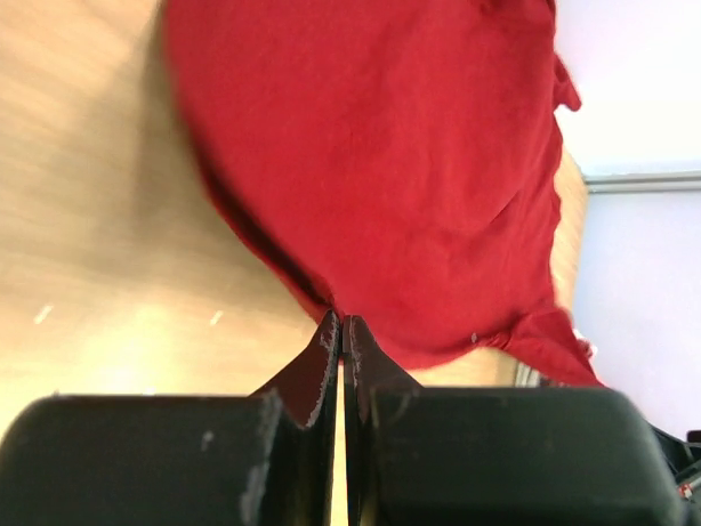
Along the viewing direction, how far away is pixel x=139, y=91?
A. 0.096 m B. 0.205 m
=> B.
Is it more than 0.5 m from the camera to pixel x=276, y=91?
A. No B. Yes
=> A.
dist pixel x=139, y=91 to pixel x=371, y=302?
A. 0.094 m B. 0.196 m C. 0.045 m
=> B.
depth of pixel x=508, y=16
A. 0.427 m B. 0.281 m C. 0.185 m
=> A.
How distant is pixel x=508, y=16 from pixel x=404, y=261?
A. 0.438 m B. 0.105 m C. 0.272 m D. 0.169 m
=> C.
